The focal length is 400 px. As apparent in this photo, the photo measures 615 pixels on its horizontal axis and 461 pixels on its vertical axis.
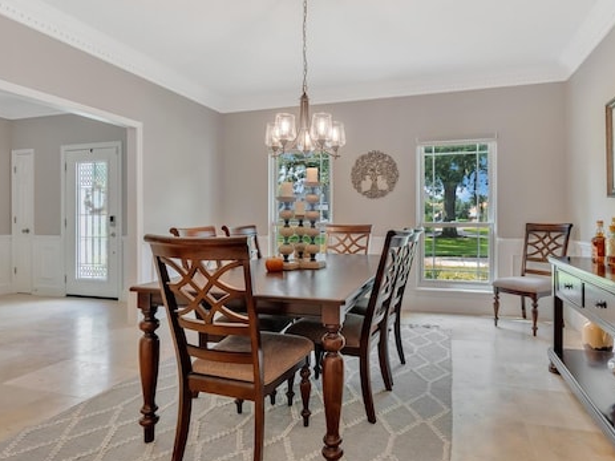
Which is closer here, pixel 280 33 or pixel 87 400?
pixel 87 400

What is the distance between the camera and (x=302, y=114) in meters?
2.87

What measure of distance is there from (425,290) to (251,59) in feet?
10.0

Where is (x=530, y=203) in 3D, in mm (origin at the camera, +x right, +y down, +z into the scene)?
(2363, -283, 4081)

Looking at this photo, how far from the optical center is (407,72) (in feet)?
13.7

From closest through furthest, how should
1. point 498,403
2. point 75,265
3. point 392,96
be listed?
point 498,403, point 392,96, point 75,265

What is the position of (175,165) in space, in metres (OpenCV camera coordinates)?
(-1.44, -0.73, 4.55)

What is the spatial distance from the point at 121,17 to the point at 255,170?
7.66ft

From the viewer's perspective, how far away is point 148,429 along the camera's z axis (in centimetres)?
197

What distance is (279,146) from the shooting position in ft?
9.86

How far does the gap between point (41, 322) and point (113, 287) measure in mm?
1086

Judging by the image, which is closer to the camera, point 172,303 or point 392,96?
point 172,303

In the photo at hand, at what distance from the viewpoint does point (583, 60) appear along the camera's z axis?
11.0 feet

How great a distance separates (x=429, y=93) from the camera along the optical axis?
172 inches

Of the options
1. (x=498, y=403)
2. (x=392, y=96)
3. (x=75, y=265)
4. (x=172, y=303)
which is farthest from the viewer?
(x=75, y=265)

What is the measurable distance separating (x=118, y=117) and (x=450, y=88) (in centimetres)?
338

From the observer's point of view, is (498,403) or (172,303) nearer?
(172,303)

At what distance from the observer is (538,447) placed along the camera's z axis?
1.82 meters

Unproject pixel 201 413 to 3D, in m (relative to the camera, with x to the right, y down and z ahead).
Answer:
(-0.57, 0.99, 2.27)

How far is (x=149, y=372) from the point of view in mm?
1921

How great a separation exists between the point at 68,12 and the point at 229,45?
1209 mm

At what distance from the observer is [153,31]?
340 cm

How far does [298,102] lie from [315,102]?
0.21 meters
